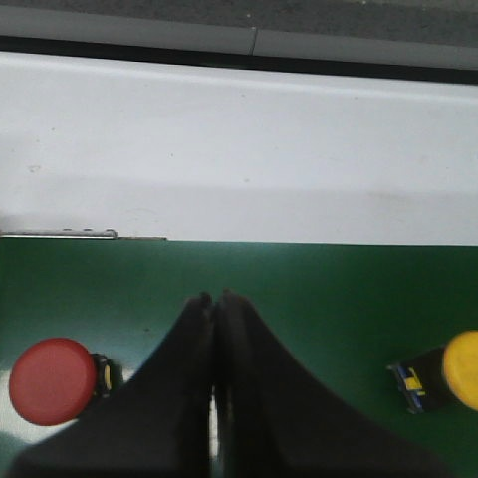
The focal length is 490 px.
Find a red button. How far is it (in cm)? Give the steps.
Position in the image: (52, 380)
Edge pixels: (10, 381), (96, 381)
Span in pixels = 96 − 10 = 86 px
Actual span ≈ 4.0 cm
Distance from the camera = focal length × actual span ÷ span in pixels = 490 × 4.0 ÷ 86 = 22.8 cm
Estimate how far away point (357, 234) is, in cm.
40.4
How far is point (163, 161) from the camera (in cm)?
41.8
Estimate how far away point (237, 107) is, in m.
0.444
